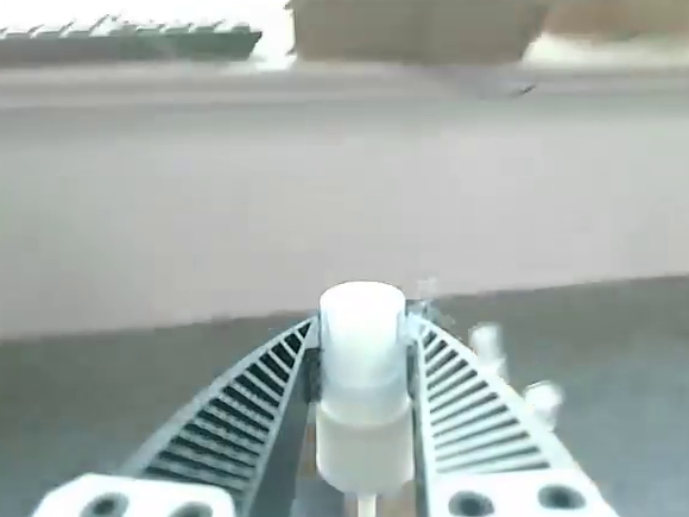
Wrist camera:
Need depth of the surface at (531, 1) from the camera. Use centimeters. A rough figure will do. 38 cm.
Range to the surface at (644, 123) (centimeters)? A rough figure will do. 53 cm.
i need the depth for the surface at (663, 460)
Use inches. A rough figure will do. 18 in.
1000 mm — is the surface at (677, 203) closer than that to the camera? Yes.
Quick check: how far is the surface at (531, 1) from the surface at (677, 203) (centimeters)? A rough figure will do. 35 cm.
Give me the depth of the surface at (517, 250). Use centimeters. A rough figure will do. 60 cm.
